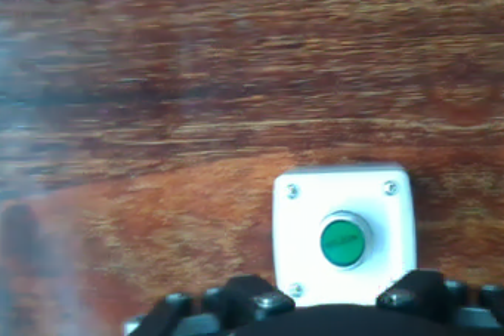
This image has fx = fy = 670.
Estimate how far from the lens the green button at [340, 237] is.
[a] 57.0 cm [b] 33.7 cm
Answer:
b
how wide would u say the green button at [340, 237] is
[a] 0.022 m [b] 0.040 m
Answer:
a
